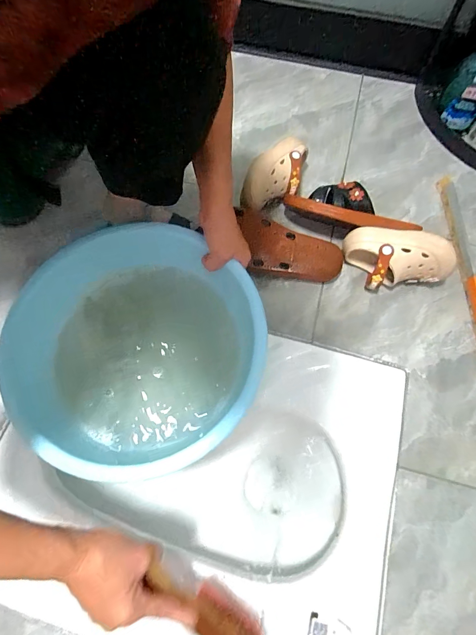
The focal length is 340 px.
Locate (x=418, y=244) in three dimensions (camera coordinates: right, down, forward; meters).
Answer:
(0.276, -0.112, 0.513)

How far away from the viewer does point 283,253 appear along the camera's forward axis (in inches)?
21.14

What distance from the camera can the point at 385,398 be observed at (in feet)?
1.66

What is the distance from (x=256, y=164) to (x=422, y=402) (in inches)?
18.19

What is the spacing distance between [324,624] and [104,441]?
35.2 cm

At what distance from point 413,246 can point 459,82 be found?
0.40m

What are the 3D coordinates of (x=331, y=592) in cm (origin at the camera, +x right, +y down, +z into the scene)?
(11.6, 34.2, 41.8)

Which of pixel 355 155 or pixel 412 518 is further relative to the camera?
pixel 355 155

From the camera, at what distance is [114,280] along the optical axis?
51.5 centimetres

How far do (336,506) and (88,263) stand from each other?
564mm

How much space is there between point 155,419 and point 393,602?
0.37 m

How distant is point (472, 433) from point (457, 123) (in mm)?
589

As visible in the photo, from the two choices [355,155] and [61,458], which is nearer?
[61,458]

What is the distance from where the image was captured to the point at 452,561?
0.42 m

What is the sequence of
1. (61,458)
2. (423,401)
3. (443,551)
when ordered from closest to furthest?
(61,458) → (443,551) → (423,401)

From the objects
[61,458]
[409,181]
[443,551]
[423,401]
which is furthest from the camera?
[409,181]

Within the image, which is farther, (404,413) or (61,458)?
(404,413)

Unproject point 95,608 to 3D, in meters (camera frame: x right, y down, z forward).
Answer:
(-0.129, 0.265, 0.306)

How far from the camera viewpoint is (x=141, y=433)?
0.46 m

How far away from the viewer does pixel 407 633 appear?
0.40 metres

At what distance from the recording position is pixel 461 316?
21.94 inches

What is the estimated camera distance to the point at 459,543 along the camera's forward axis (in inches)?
17.05

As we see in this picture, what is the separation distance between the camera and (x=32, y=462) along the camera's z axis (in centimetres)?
47.0
